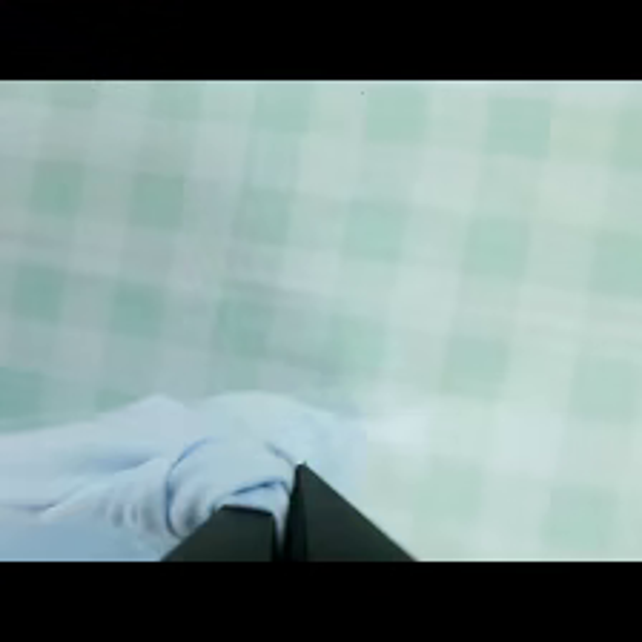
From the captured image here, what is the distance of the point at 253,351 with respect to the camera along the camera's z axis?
464 mm

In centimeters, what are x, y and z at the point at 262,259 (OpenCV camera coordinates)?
(-1.2, -6.9, 46.5)

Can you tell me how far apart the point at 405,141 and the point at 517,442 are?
0.22 m

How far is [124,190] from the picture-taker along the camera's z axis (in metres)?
0.48

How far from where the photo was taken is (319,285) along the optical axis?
1.499ft

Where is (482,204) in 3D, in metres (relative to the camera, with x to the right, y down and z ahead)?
(0.138, -0.103, 0.444)

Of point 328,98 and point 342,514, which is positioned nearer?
point 342,514

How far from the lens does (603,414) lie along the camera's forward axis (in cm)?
41.9

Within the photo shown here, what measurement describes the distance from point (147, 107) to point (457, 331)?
0.908 feet

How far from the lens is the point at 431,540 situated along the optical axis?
0.43m

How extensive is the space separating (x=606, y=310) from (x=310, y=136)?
0.759 feet

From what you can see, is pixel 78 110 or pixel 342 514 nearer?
pixel 342 514

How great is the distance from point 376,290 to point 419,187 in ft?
0.25

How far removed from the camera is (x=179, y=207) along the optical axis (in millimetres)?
477

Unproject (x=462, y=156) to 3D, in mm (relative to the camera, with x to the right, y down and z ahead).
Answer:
(125, -137, 448)

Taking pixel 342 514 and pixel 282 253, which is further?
pixel 282 253

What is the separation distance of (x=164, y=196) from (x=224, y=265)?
2.71 inches

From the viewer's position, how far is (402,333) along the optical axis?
0.45 m

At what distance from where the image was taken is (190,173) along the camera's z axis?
1.563ft

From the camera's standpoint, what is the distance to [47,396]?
0.49 metres

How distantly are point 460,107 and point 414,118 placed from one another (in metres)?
0.03
